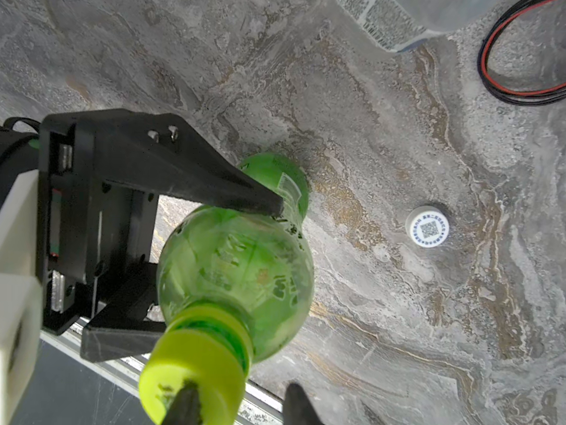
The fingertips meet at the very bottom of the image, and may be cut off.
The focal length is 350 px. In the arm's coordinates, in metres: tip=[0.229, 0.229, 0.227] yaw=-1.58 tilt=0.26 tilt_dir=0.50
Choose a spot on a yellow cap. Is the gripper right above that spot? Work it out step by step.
Yellow cap: at (191, 357)
Where the gripper would land: (247, 399)
Error right in the picture ≈ -0.015 m
Error up in the picture ≈ 0.012 m
Picture right, in the arm's axes = (cos(yaw), sin(yaw)) = (cos(-1.58), sin(-1.58)) = (-0.009, -1.000)
Picture up, in the arm's axes = (-sin(yaw), cos(yaw)) = (1.000, -0.009)
Move = error right × picture right + error up × picture up = -0.015 × (-0.009, -1.000) + 0.012 × (1.000, -0.009) = (0.012, 0.015) m
Target = tip + move = (0.229, 0.229) + (0.012, 0.015) = (0.241, 0.244) m
Distance to move = √(0.012² + 0.015²) = 0.019 m
Lined up (within 0.02 m)? 0.019 < 0.02, so yes
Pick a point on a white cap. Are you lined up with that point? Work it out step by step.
White cap: at (427, 227)
Where the gripper would land: (247, 399)
Error right in the picture ≈ 0.120 m
Error up in the picture ≈ -0.009 m (as if seen from straight overhead; perspective puts the point's pixel above the landing spot)
Picture right, in the arm's axes = (cos(yaw), sin(yaw)) = (cos(-1.58), sin(-1.58)) = (-0.009, -1.000)
Picture up, in the arm's axes = (-sin(yaw), cos(yaw)) = (1.000, -0.009)
Move = error right × picture right + error up × picture up = 0.120 × (-0.009, -1.000) + (-0.009) × (1.000, -0.009) = (-0.010, -0.120) m
Target = tip + move = (0.229, 0.229) + (-0.010, -0.120) = (0.219, 0.109) m
Distance to move = √((-0.010)² + (-0.120)²) = 0.120 m
Lined up (within 0.02 m)? 0.120 ≥ 0.02, so no
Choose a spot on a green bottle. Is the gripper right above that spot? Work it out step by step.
Green bottle: at (236, 268)
Where the gripper would land: (247, 399)
Error right in the picture ≈ -0.009 m
Error up in the picture ≈ 0.020 m
Picture right, in the arm's axes = (cos(yaw), sin(yaw)) = (cos(-1.58), sin(-1.58)) = (-0.009, -1.000)
Picture up, in the arm's axes = (-sin(yaw), cos(yaw)) = (1.000, -0.009)
Move = error right × picture right + error up × picture up = -0.009 × (-0.009, -1.000) + 0.020 × (1.000, -0.009) = (0.020, 0.009) m
Target = tip + move = (0.229, 0.229) + (0.020, 0.009) = (0.249, 0.238) m
Distance to move = √(0.020² + 0.009²) = 0.022 m
Lined up (within 0.02 m)? 0.022 ≥ 0.02, so no
